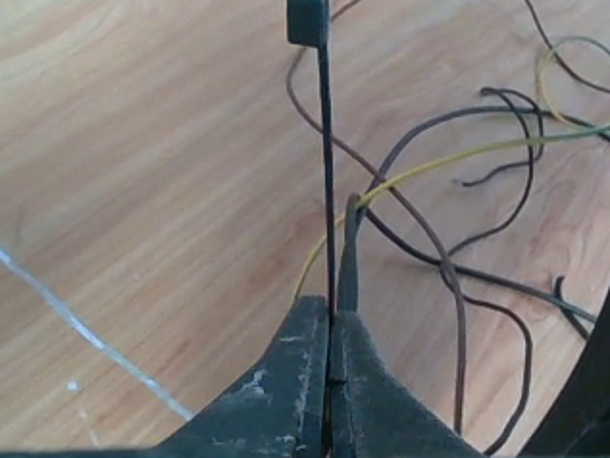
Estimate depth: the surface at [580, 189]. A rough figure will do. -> roughly 34 cm
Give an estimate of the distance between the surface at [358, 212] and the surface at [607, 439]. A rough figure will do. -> roughly 13 cm
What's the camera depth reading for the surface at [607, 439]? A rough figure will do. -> roughly 15 cm
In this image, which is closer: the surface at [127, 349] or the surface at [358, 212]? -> the surface at [127, 349]
